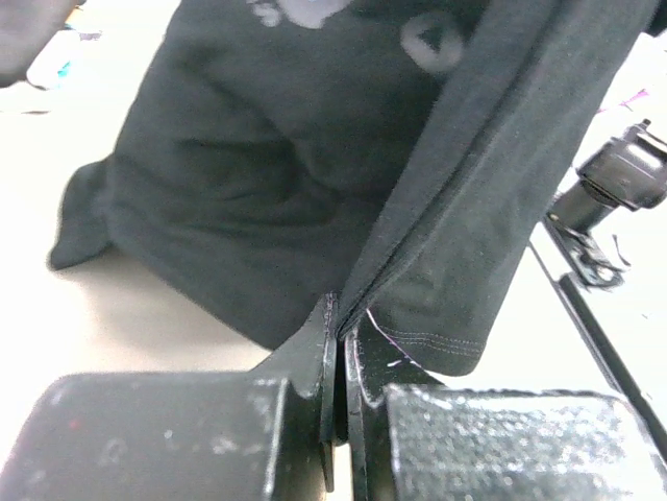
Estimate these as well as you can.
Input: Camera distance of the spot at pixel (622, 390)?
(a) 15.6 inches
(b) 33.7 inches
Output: a
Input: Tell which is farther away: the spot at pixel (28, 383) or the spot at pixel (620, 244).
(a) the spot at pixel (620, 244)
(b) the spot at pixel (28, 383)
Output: a
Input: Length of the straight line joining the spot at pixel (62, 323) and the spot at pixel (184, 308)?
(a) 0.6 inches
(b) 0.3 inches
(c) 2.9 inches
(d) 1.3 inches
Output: c
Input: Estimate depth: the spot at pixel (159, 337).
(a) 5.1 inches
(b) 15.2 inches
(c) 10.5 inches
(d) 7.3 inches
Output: c
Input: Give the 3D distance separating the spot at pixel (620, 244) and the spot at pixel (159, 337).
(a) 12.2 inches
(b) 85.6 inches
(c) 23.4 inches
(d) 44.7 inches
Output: c
